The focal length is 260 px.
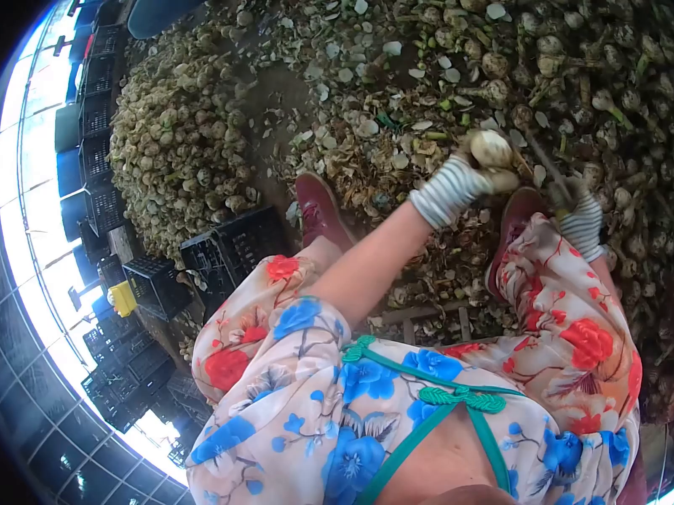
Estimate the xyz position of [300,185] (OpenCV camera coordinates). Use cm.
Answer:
(-8.4, -15.2, 57.2)

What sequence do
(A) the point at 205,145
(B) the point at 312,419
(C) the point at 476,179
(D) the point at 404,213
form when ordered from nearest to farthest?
(B) the point at 312,419
(C) the point at 476,179
(D) the point at 404,213
(A) the point at 205,145

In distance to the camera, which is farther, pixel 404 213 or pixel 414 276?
pixel 414 276

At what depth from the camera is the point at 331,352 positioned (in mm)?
246

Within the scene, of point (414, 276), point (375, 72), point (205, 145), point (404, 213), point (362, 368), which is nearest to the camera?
point (362, 368)

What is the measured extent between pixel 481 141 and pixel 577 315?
208 millimetres

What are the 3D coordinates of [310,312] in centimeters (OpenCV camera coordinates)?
(-3.0, 6.5, 27.8)

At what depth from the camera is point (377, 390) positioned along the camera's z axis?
7.43 inches

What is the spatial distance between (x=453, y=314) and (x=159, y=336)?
2739 mm

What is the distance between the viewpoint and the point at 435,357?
0.209 meters

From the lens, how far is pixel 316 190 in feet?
1.899

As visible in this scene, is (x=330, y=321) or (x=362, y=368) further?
(x=330, y=321)

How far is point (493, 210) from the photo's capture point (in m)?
0.454

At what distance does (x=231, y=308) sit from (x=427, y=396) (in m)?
0.311

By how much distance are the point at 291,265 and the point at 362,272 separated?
0.211 meters

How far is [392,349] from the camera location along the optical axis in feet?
0.768

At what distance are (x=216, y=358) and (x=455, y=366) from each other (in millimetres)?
291

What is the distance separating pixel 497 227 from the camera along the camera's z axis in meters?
0.464

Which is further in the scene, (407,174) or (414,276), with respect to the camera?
(414,276)

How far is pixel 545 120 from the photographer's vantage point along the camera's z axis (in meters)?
0.337

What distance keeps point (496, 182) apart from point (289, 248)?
645 mm

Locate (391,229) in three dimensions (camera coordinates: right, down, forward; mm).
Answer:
(64, -27, 298)

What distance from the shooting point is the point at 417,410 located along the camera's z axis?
6.33 inches
